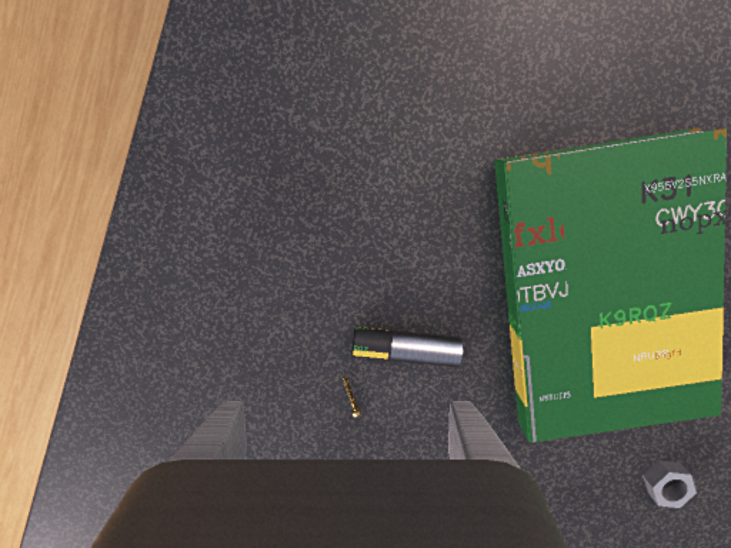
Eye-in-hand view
[request] depth of the bolt @ (356, 410)
(Unit: cm)
[reply] about 35.9 centimeters
[request] Range to the nut @ (673, 491), in cm?
[reply] about 37.7 centimeters
[request] Which of these is closer to the viewer: the point at (577, 503) or the point at (507, 210)?
[reply] the point at (507, 210)
[request] Compute the norm of the vector from the point at (87, 247) to the nut @ (673, 491). (Unit: cm)
[reply] about 114.2 centimeters
